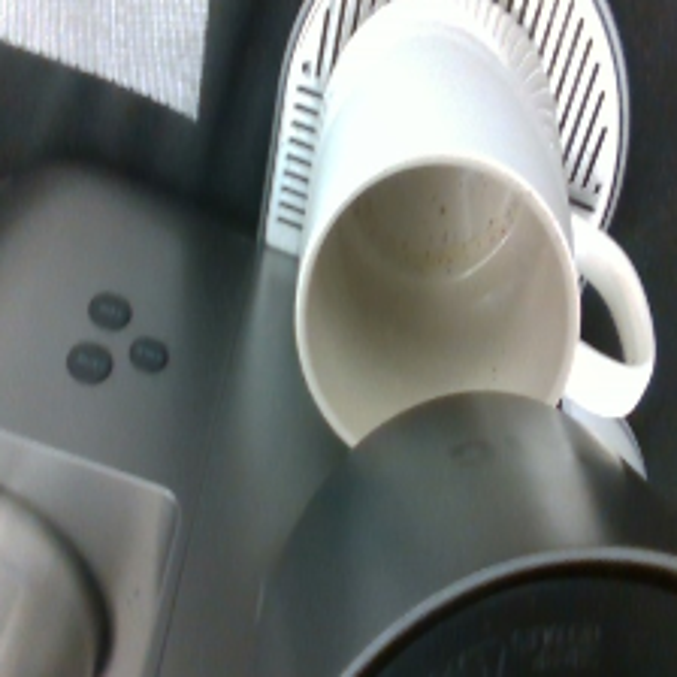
Does the spot at (80, 605) appear deeper in the image than the spot at (300, 149)? Return JSON.
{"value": false}

Could you estimate how far the spot at (340, 83) is from the camera? (in centimeters) Roughly is fine. Return JSON.
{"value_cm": 29}

Can you measure the spot at (415, 185) to the spot at (80, 605)? (in centimeters) Roughly is fine. Return JSON.
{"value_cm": 17}

